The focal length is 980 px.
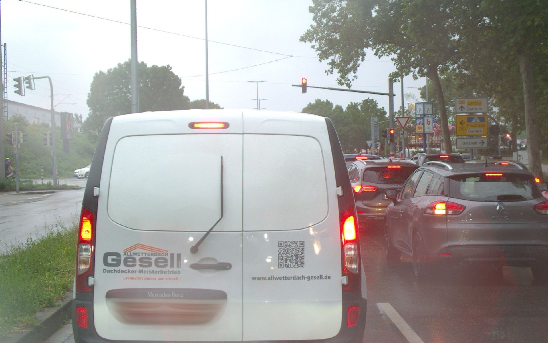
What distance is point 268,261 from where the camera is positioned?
18.1 ft

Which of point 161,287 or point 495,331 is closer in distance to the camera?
point 161,287

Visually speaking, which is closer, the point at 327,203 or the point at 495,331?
the point at 327,203

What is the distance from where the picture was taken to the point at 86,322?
553 cm

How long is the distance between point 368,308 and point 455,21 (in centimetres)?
3953

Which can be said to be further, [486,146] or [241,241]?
[486,146]

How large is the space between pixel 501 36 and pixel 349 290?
95.2ft

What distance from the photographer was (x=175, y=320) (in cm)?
545

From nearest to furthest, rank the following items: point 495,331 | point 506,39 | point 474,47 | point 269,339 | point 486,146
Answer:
point 269,339, point 495,331, point 506,39, point 474,47, point 486,146

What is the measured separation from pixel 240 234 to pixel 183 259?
354 mm

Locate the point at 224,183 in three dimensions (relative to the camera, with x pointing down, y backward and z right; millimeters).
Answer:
(83, -5496, -267)

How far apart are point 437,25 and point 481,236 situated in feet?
79.1

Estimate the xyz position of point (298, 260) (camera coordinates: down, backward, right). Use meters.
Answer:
(0.52, -5.49, 0.15)

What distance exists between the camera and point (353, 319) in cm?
553

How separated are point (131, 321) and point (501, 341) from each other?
6.91 meters

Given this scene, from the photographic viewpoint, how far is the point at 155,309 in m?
5.48

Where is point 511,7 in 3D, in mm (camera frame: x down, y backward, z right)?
(-4881, -29919, 7311)

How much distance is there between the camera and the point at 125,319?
5470 mm

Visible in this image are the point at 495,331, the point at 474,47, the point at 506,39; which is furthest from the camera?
the point at 474,47

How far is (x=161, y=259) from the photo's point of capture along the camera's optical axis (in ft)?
18.1

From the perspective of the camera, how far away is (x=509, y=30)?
3311 centimetres

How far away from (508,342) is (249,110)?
6.90 metres

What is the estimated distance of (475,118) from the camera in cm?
4348
